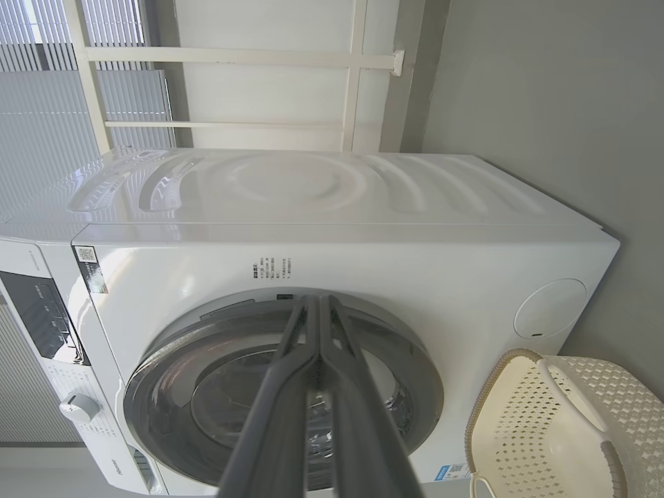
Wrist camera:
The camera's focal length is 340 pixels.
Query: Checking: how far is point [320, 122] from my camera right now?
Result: 42.0 in
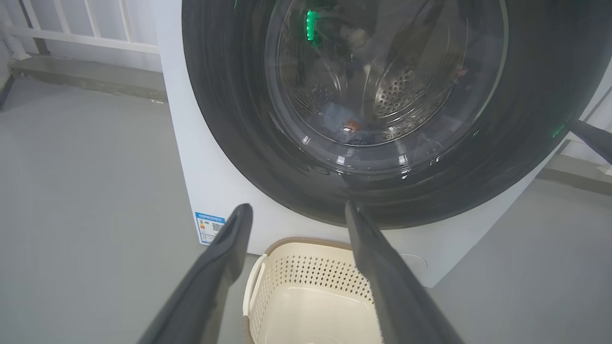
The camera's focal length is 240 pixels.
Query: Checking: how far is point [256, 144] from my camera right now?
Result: 13.1 in
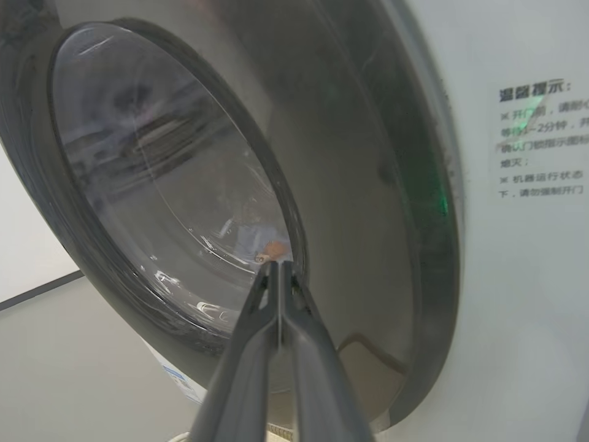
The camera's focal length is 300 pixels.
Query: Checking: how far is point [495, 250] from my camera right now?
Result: 5.2 in
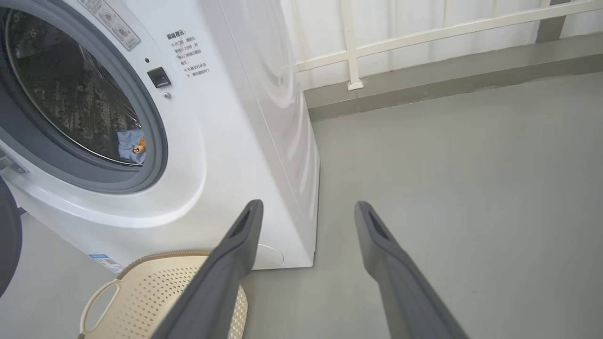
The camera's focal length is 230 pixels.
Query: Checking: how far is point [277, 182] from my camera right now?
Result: 13.7 in
